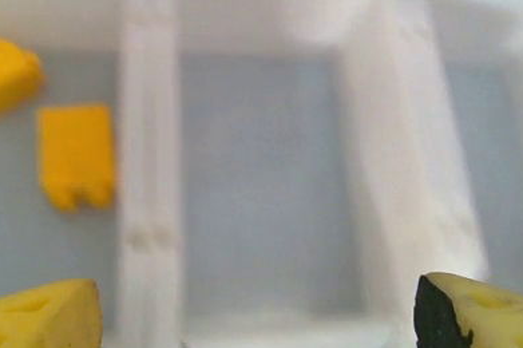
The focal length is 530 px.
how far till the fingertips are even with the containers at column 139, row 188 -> 8.9 cm forward.
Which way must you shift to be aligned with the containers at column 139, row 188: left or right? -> left
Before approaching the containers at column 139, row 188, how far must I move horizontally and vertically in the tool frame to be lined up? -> 4.1 cm left, 3.7 cm down.
